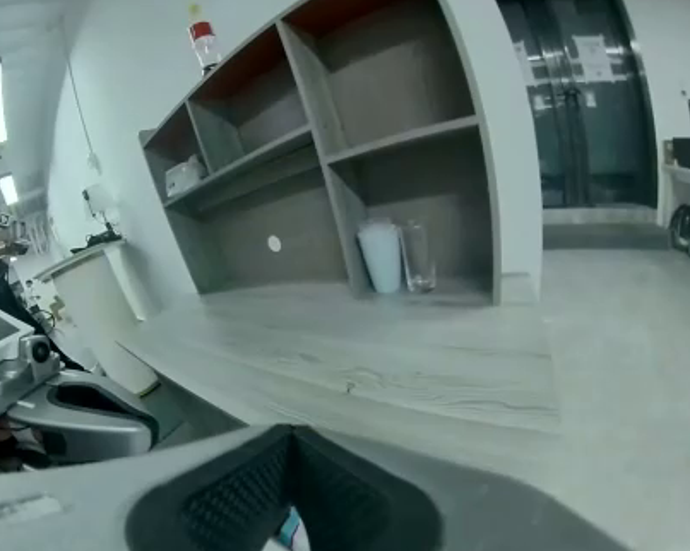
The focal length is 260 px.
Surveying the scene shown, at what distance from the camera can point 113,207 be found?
1139 millimetres

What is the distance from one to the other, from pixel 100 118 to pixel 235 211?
1182 mm

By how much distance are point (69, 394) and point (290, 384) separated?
10.10 inches

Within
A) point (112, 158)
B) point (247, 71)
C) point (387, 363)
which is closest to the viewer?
point (387, 363)

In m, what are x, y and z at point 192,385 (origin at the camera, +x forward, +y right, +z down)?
(0.347, -0.242, 0.180)

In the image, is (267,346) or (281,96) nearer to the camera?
(267,346)

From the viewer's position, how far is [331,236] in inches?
25.34

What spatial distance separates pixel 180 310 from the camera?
28.35 inches

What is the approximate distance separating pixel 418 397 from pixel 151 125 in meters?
1.20

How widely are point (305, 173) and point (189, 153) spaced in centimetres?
45.1

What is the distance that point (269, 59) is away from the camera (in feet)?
1.51

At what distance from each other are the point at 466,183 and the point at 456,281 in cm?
18.5

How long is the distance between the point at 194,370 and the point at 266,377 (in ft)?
0.52

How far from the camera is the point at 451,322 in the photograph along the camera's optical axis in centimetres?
39.0

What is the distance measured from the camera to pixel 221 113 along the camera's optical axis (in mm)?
577

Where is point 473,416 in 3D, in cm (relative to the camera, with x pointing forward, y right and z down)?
(23.0, 13.2, 13.6)

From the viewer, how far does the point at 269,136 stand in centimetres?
58.7

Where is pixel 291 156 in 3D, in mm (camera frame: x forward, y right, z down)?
(583, -119, -287)

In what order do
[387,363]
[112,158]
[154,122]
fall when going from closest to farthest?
[387,363] < [154,122] < [112,158]

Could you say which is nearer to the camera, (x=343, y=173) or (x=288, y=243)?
(x=343, y=173)

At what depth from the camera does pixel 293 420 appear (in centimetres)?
26.5

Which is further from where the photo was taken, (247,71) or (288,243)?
(288,243)

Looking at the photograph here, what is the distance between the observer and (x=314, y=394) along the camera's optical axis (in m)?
0.30
